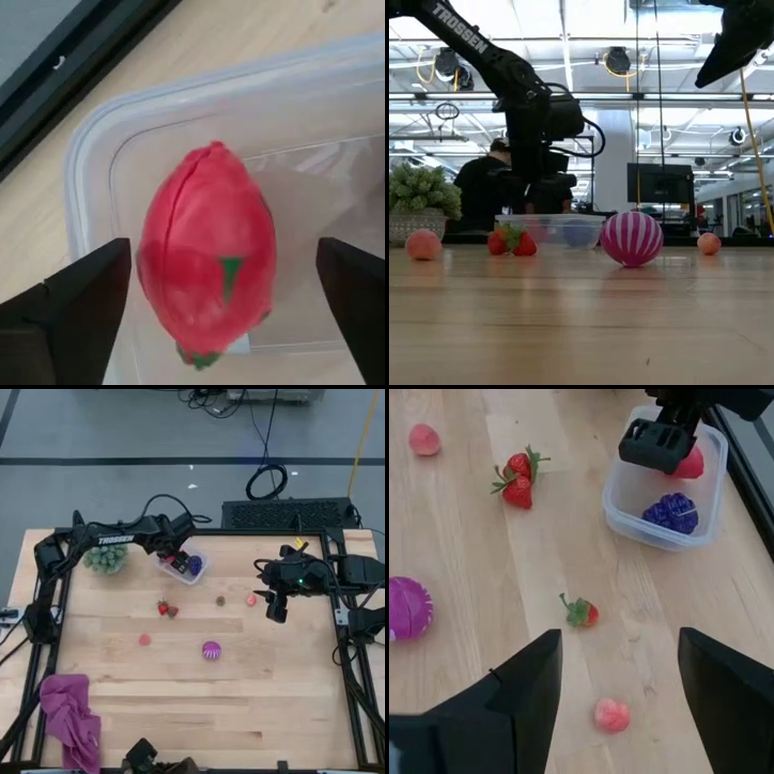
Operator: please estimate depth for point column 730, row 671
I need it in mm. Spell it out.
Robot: seventy-three millimetres
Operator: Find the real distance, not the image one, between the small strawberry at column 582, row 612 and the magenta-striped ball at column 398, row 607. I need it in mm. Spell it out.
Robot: one hundred fifty-eight millimetres
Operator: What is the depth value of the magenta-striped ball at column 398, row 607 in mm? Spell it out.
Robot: two hundred eighty-two millimetres
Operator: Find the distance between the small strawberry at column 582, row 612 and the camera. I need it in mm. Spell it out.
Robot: three hundred thirty-two millimetres
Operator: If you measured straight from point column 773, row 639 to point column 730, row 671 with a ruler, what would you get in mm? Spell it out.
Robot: three hundred forty-four millimetres
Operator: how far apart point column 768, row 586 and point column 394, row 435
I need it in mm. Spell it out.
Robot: four hundred sixty-four millimetres
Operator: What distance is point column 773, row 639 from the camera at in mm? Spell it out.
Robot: three hundred sixty-six millimetres
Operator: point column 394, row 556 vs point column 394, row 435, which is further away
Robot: point column 394, row 435
